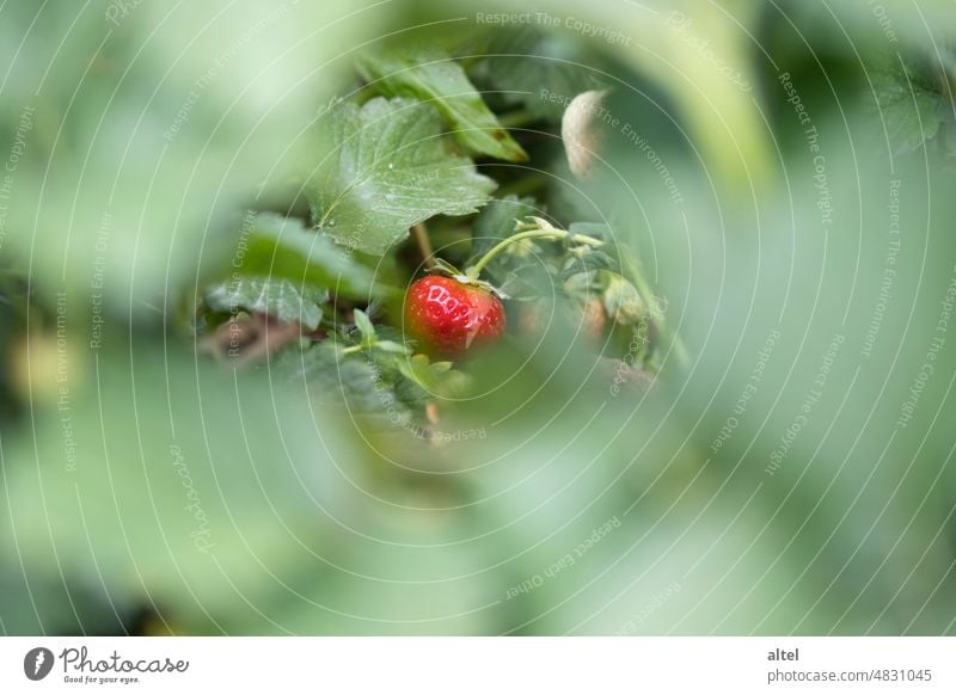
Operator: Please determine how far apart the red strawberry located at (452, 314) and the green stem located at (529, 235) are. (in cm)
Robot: 3.2 centimeters.
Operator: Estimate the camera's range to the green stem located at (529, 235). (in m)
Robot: 0.435 meters.
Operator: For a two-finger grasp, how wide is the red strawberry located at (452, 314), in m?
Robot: 0.028 meters.
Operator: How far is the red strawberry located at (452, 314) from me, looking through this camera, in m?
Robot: 0.427 meters.
